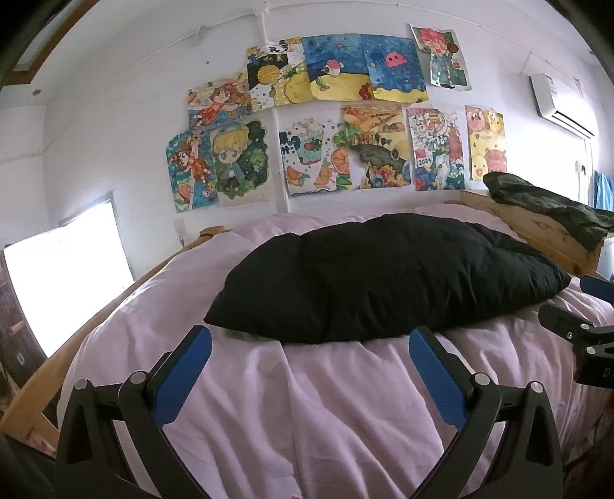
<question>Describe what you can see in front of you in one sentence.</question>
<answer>A dark padded item lies on a pale pink cloth over a wooden-framed surface, with colorful cartoon-style artwork on the white wall behind it and black grippers with blue pads in the foreground.</answer>
<question>Could you estimate how far the bed seen at 115,346 is from the camera in mm? Reply in plain English.</question>
<answer>227 millimetres, roughly.</answer>
<question>what's the gap in depth from the spot at pixel 362,379 to the spot at pixel 150,290
I need it in mm. Reply in plain English.</question>
<answer>It's 171 millimetres deeper.</answer>
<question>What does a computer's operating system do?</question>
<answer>It manages the computer's hardware and lets other programs run on it.</answer>
<question>Can you measure the spot at pixel 150,290 to the bed seen at 115,346 in mm? Reply in plain English.</question>
<answer>It comes to 155 millimetres.</answer>
<question>please estimate depth for the spot at pixel 343,120
I need it in mm. Reply in plain English.</question>
<answer>807 millimetres or so.</answer>
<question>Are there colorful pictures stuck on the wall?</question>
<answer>Yes, there are several.</answer>
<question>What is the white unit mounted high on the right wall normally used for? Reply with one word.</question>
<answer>Cooling</answer>
